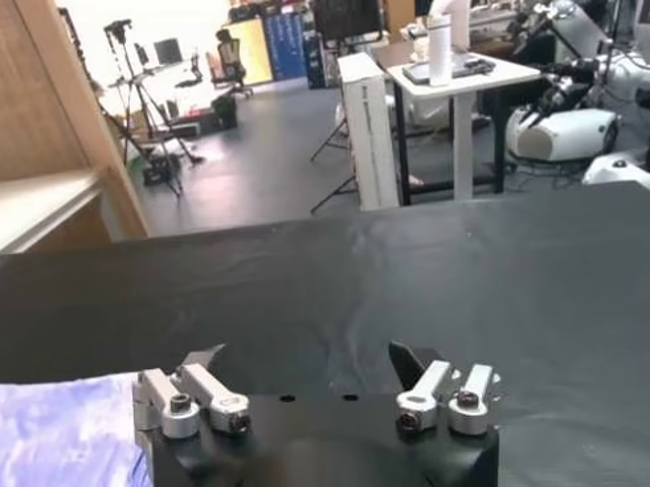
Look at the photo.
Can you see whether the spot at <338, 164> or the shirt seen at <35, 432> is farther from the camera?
It would be the spot at <338, 164>.
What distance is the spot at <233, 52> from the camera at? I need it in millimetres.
It's 5510 mm away.
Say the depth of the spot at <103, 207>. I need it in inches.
52.1 in.
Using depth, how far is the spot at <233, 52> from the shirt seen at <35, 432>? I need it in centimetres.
Best guess: 585.5 cm.
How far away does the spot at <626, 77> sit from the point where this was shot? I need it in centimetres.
136.2 cm, roughly.
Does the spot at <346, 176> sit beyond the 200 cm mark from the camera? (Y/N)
Y
